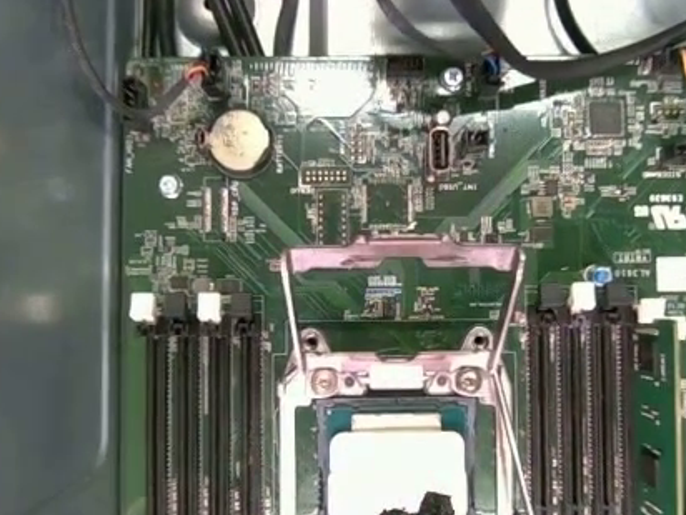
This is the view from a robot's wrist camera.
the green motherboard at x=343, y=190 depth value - 223 mm
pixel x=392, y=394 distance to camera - 213 mm
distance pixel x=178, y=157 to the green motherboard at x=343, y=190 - 57 mm
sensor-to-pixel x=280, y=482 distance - 216 mm
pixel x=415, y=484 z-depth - 206 mm
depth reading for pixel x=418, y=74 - 223 mm
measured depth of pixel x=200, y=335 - 215 mm
